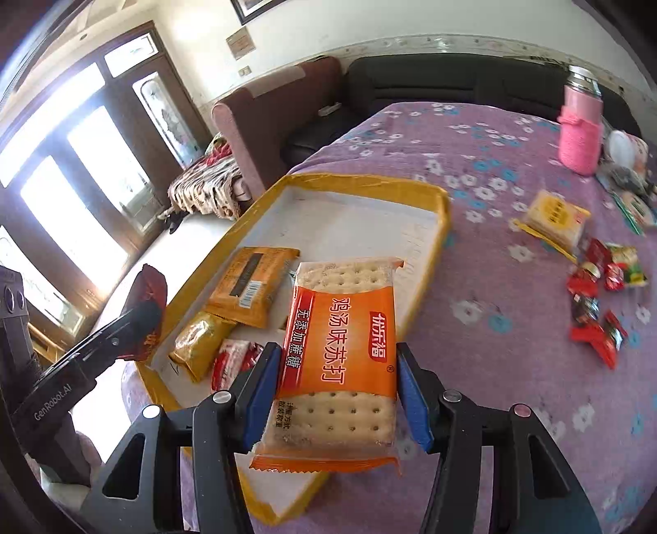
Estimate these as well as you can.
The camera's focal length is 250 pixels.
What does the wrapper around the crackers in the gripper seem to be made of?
It seems to be made of thin plastic film that is partly clear.
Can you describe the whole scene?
A black gripper is in front of a table in a living room, with a packet of crackers between its jaws. The table has a flowered cloth, a shallow yellow-rimmed tray, several wrapped snacks and a pink bottle. Sofas and tall glass-paned doors are in the background.
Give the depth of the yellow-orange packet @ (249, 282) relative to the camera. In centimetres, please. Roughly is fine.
about 25 cm
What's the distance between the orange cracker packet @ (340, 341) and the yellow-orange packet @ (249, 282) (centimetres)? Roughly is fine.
about 16 cm
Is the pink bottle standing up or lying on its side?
Standing upright
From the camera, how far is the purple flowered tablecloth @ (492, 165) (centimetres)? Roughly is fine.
about 27 cm
